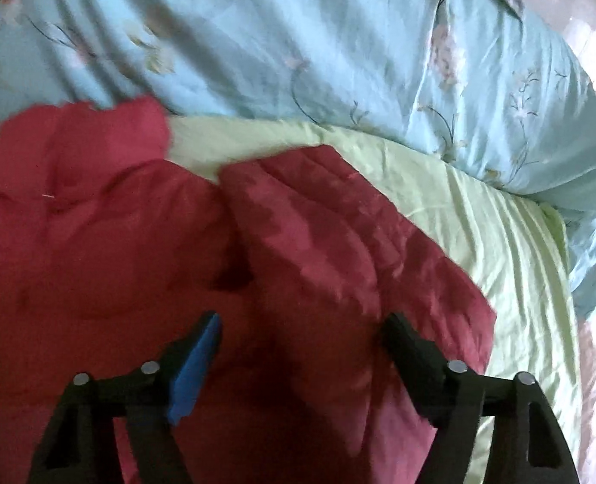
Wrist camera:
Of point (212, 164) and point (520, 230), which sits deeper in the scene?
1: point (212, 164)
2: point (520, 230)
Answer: 2
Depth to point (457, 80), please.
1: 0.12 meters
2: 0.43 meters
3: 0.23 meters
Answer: 3
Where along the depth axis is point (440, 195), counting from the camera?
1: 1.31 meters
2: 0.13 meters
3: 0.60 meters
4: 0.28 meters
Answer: 4
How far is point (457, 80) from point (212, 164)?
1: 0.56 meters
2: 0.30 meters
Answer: 2
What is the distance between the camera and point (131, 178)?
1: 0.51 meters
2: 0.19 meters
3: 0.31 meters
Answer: 2
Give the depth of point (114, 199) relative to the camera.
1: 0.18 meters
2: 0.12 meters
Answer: 1
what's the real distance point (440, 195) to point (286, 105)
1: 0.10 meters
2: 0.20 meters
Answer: 2
